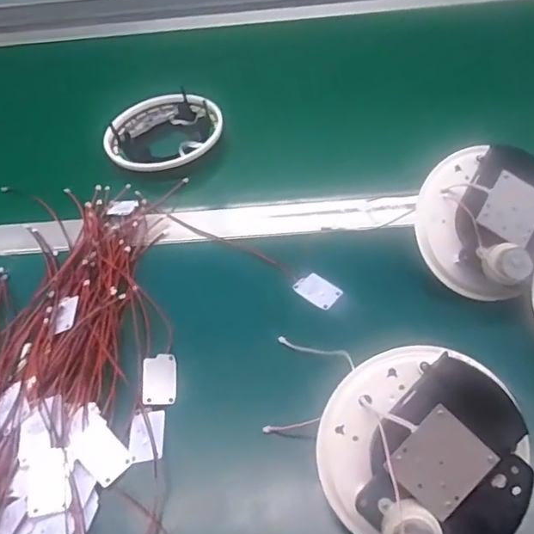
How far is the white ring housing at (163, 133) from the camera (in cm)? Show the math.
Edge pixels: (103, 149), (223, 118)
Actual span ~ 14.6 cm
Apparent span = sqrt((223 - 103)**2 + (149 - 118)**2) = 124 px
Focal length ~ 520 px
Distance = focal length * actual span / apparent span = 520 * 14.6 / 124 = 61.2 cm
